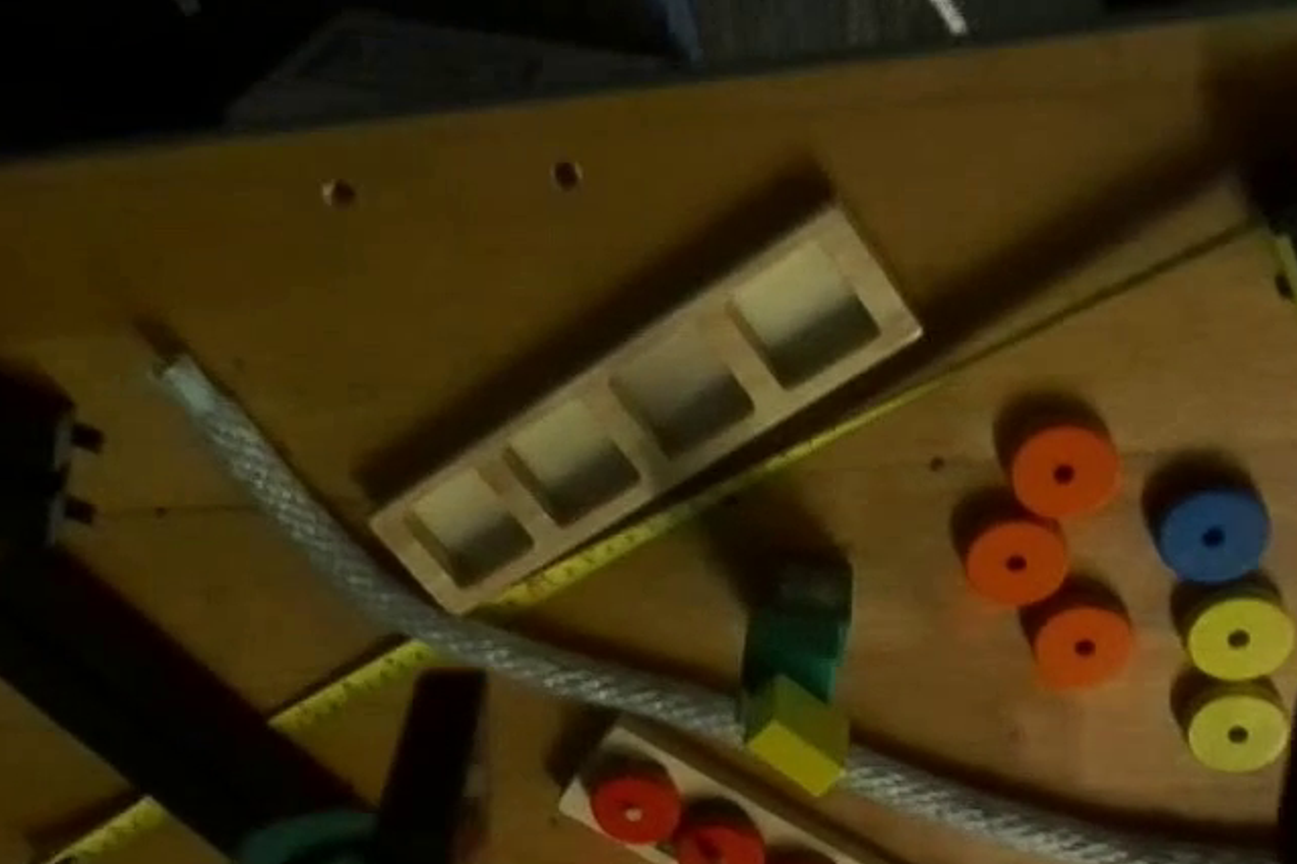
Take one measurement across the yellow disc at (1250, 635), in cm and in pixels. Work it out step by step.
Actual span ≈ 3.7 cm
Opposite edges: (1184, 635), (1293, 635)
Apparent span = 1293 - 1184 = 109 px
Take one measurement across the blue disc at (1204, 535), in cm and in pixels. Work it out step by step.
Actual span ≈ 3.7 cm
Opposite edges: (1155, 535), (1269, 535)
Apparent span = 1269 - 1155 = 114 px
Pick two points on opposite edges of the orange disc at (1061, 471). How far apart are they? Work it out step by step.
Actual span ≈ 3.6 cm
Opposite edges: (1011, 471), (1119, 471)
Apparent span = 1119 - 1011 = 108 px
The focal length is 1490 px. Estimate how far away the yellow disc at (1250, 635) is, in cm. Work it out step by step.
Distance from the camera = focal length · actual span / apparent span = 1490 · 3.7 / 109 = 50.6 cm
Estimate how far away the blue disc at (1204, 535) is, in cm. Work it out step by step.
Distance from the camera = focal length · actual span / apparent span = 1490 · 3.7 / 114 = 48.4 cm
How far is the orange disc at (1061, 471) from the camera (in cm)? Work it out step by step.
Distance from the camera = focal length · actual span / apparent span = 1490 · 3.6 / 108 = 49.7 cm
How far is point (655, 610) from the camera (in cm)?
59.1
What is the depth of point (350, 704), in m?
0.636
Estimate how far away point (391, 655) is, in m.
0.614
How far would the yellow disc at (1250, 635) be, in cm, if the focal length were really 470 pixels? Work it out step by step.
Distance from the camera = focal length · actual span / apparent span = 470 · 3.7 / 109 = 16.0 cm
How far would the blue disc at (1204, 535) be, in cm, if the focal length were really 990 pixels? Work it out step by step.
Distance from the camera = focal length · actual span / apparent span = 990 · 3.7 / 114 = 32.1 cm
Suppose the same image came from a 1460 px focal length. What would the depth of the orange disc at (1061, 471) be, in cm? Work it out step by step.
Distance from the camera = focal length · actual span / apparent span = 1460 · 3.6 / 108 = 48.7 cm
